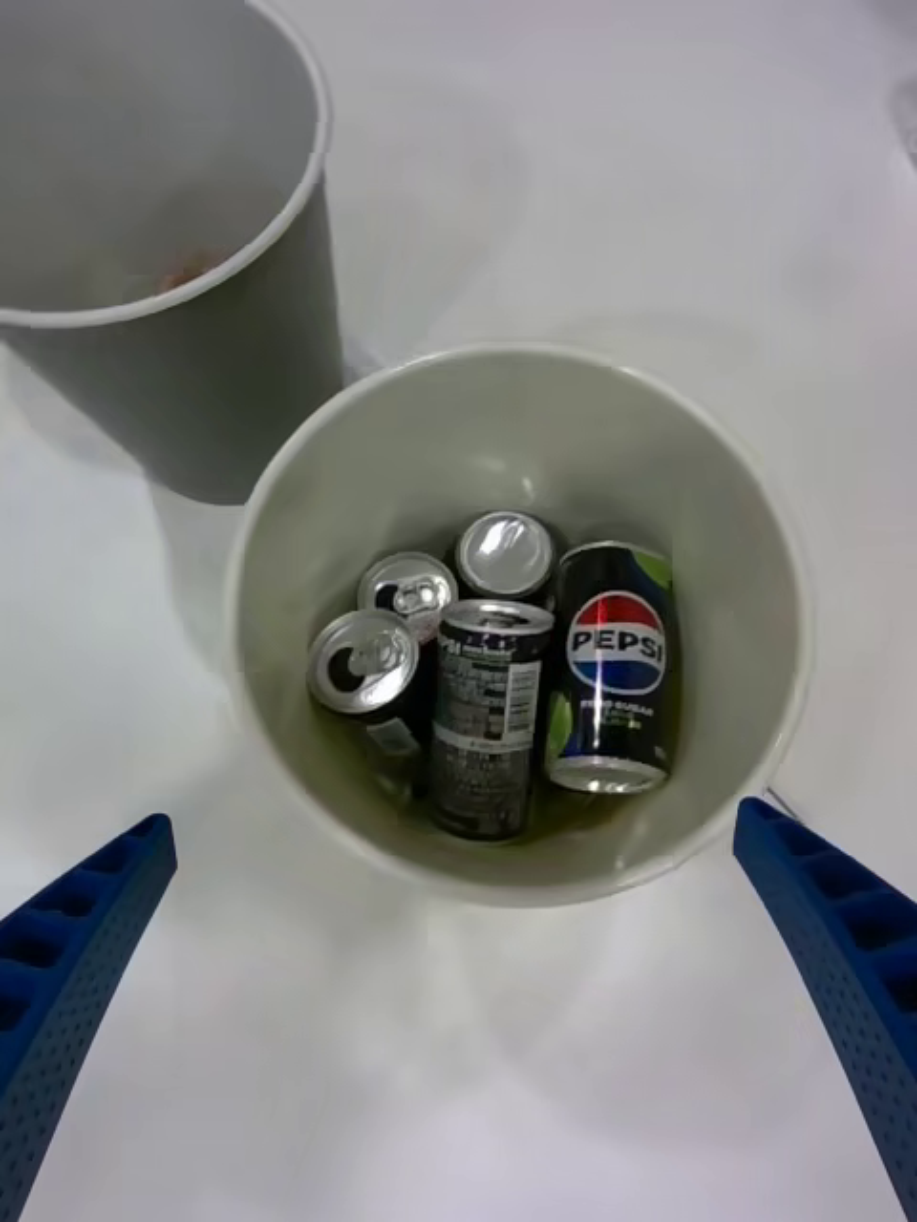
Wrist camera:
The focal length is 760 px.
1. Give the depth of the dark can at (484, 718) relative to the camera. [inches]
13.0 in
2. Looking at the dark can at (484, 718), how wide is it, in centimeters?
4.6 cm
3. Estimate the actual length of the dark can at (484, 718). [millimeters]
109 mm
